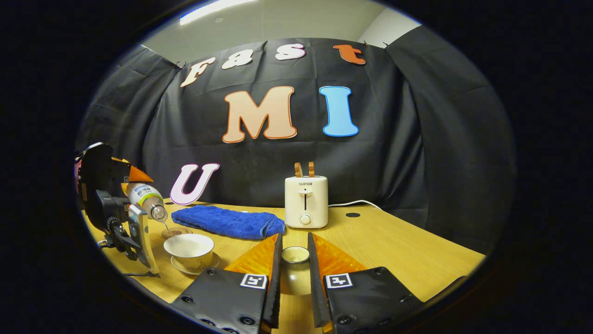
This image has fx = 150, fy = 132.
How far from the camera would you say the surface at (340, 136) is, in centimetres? Looks like 64.2 centimetres.
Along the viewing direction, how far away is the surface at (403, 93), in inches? Close to 21.6 inches.
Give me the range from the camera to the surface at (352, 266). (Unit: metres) Approximately 0.075 metres.
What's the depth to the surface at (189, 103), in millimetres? About 689 millimetres from the camera.
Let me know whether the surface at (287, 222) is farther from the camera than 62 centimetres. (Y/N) N.
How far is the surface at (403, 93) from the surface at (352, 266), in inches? Best guess: 35.4 inches.
